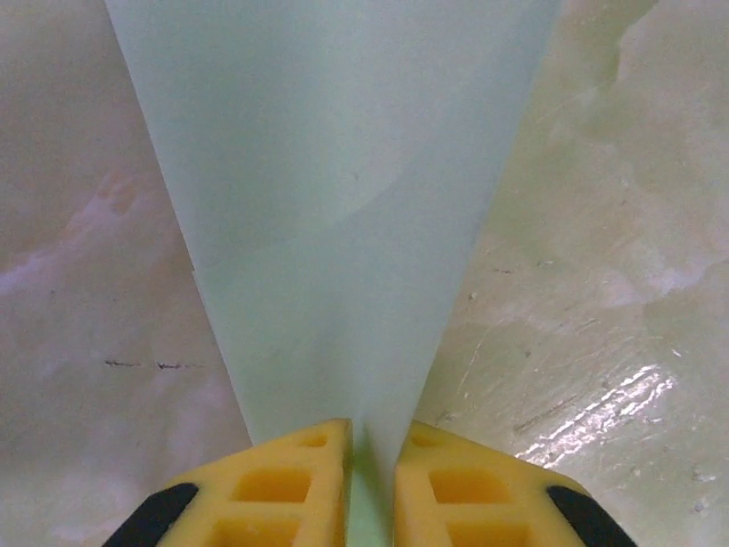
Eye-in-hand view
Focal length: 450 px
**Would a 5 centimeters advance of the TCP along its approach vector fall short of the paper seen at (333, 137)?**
No

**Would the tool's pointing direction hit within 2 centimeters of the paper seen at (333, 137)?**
No

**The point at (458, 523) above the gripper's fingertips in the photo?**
No

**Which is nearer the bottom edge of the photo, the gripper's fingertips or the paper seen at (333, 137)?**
The gripper's fingertips

